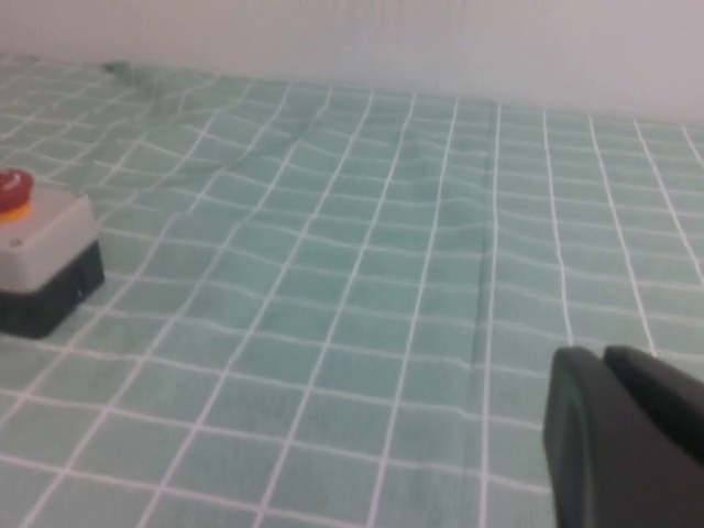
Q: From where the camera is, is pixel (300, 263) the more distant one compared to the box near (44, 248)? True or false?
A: True
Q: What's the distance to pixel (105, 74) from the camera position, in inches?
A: ~31.7 in
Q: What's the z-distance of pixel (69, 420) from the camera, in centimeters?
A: ~34.2 cm
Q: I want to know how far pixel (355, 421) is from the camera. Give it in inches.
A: ~13.6 in
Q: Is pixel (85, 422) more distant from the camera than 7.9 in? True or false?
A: True
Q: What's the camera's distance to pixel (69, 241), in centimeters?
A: ~40.4 cm
